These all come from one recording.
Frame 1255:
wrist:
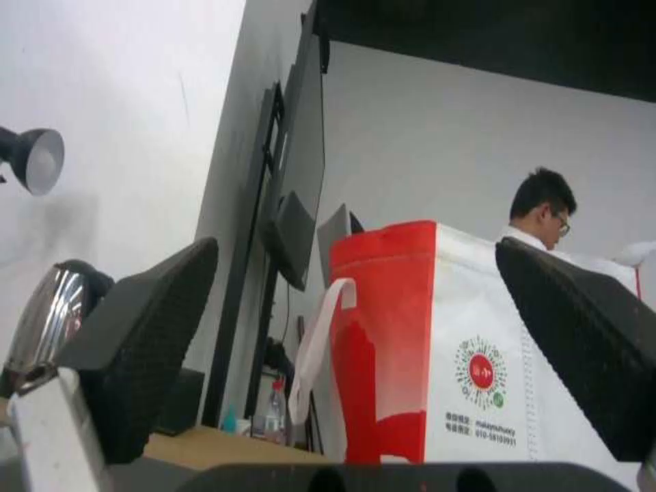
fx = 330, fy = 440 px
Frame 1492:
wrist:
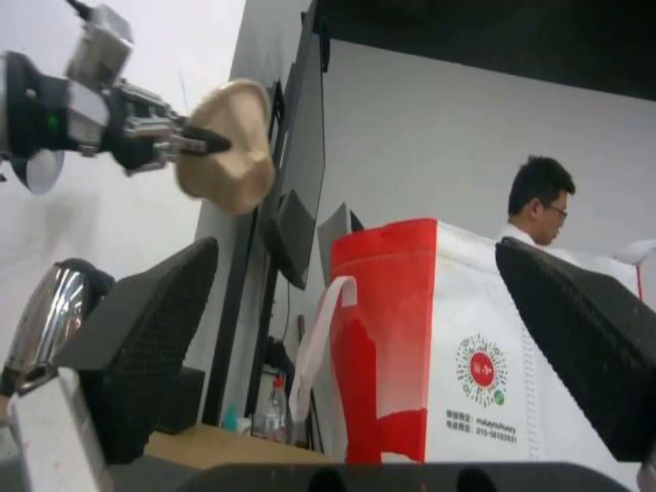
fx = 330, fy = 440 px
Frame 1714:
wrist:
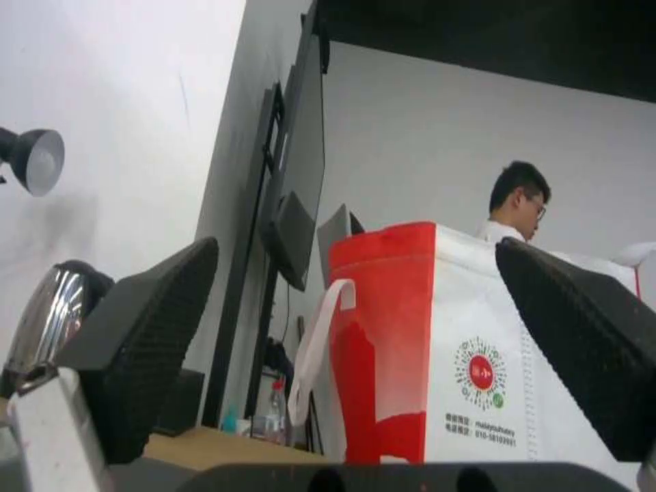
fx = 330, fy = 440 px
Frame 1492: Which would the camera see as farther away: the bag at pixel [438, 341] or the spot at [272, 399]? The spot at [272, 399].
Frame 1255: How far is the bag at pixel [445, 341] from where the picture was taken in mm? Around 302 mm.
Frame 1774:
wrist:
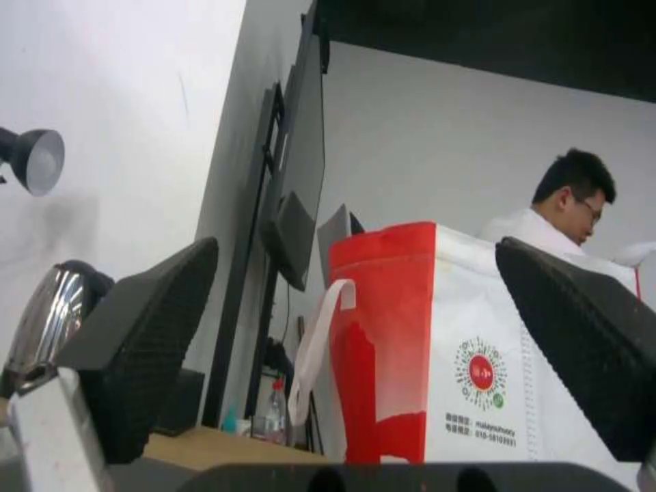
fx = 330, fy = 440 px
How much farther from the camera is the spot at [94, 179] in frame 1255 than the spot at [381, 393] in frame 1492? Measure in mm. 681 mm.
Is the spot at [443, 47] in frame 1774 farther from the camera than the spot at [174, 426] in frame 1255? Yes.
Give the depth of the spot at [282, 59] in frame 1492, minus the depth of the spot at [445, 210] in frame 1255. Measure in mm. -1346 mm.
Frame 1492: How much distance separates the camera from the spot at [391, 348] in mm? Around 310 mm.
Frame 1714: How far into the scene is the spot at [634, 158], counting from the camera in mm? Around 2948 mm.
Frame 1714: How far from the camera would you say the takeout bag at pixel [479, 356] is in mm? Around 303 mm.
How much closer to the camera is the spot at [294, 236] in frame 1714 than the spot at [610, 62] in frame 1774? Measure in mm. 1851 mm.
